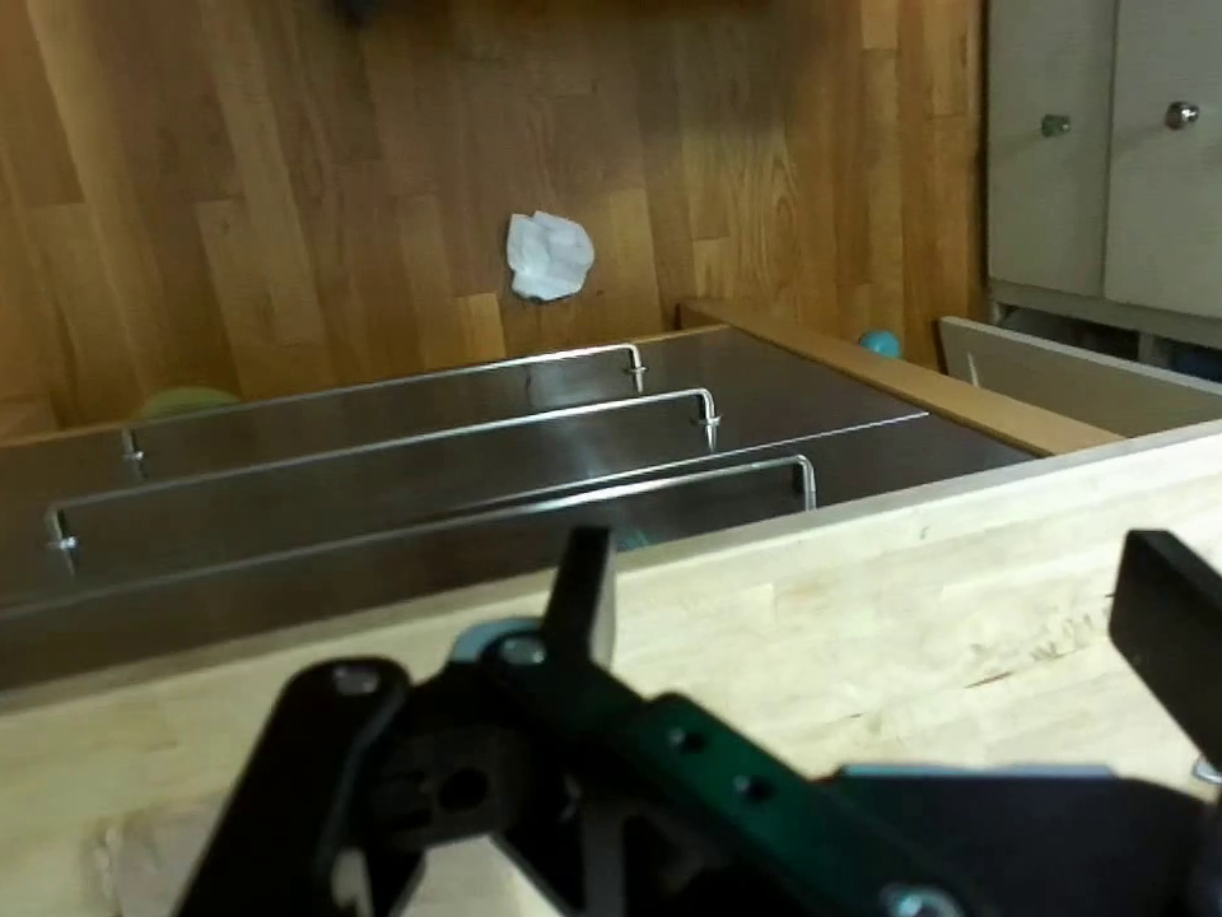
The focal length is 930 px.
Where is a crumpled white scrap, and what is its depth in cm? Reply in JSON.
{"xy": [547, 259], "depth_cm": 123.7}
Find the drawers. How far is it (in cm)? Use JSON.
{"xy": [411, 573], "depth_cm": 50.3}
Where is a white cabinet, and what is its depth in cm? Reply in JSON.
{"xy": [1174, 191], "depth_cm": 106.2}
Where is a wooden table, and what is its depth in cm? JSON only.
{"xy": [833, 664], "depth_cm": 50.0}
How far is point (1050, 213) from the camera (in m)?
1.27
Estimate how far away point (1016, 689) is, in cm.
54.8
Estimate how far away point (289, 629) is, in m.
0.42
